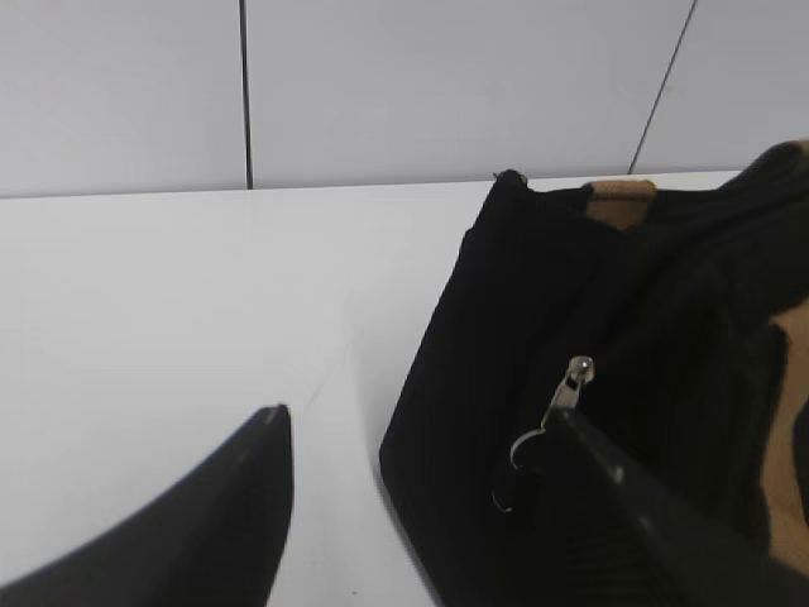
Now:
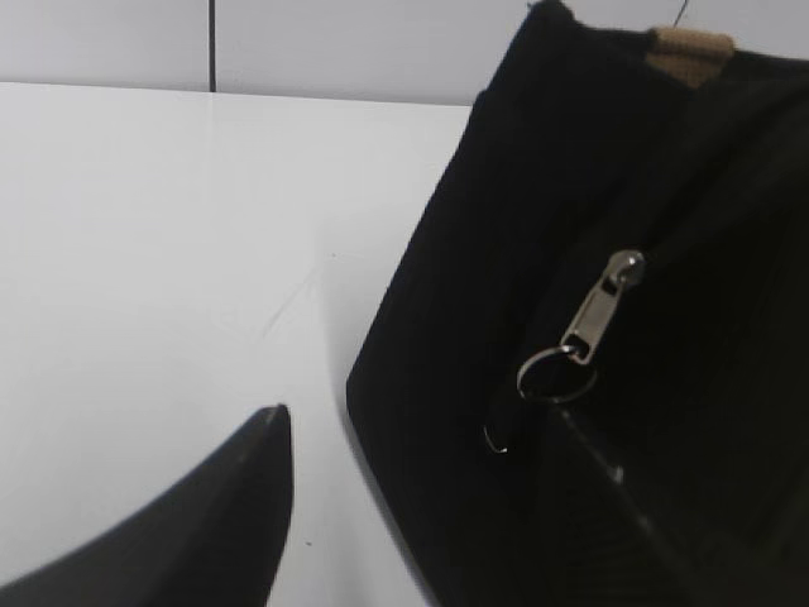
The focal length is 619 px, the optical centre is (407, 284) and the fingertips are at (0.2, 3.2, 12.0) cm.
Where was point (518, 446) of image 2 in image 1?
[518, 507]
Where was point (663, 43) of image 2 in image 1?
[598, 193]
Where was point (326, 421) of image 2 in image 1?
[364, 485]
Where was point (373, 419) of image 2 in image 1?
[403, 485]
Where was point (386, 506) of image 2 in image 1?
[419, 561]
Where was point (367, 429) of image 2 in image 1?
[399, 493]
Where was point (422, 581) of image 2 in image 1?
out of view
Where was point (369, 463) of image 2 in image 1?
[402, 523]
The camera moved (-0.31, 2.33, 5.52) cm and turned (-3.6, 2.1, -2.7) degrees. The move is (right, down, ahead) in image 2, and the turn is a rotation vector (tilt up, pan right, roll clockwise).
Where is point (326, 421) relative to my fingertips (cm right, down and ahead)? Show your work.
In image 1: (364, 485)
Lens distortion: small
Corrected for the turn = (364, 485) rotated by (3.6, -2.1, 2.7) degrees = (334, 441)
Parallax in y = 441 − 421 = 20 px
Pixels from centre = 441 − 284 = 157 px
Depth = (focal length × move down − pixels from centre × move ahead) / parallax = (619 × 2.33 − 157 × 5.52) / 20 = (1442.27 − 866.64) / 20 = 575.63 / 20 = 28.8 cm
Right of the camera = (x − centre x) × depth / focal length = (326 − 407) × 28.8 / 619 = -3.8 cm
Down from the camera = (y − centre y) × depth / focal length = (421 − 284) × 28.8 / 619 = 6.4 cm
Offset = (right, down, depth) − fingertips = (-3.8, 6.4, 28.8) − (0.2, 3.2, 12.0) = (-4.0, 3.2, 16.8) cm
If I closed now, would that point be between the fingertips? no
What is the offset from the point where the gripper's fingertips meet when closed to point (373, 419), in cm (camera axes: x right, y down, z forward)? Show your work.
In image 1: (403, 485)
Lens distortion: small
Corrected for the turn = (403, 485) rotated by (3.6, -2.1, 2.7) degrees = (372, 442)
Parallax in y = 442 − 419 = 23 px
Pixels from centre = 442 − 284 = 158 px
Depth = (focal length × move down − pixels from centre × move ahead) / parallax = (619 × 2.33 − 158 × 5.52) / 23 = (1442.27 − 872.16) / 23 = 570.11 / 23 = 24.8 cm
Right of the camera = (x − centre x) × depth / focal length = (373 − 407) × 24.8 / 619 = -1.4 cm
Down from the camera = (y − centre y) × depth / focal length = (419 − 284) × 24.8 / 619 = 5.4 cm
Offset = (right, down, depth) − fingertips = (-1.4, 5.4, 24.8) − (0.2, 3.2, 12.0) = (-1.6, 2.2, 12.8) cm
If I closed now, would that point be between the fingertips? no
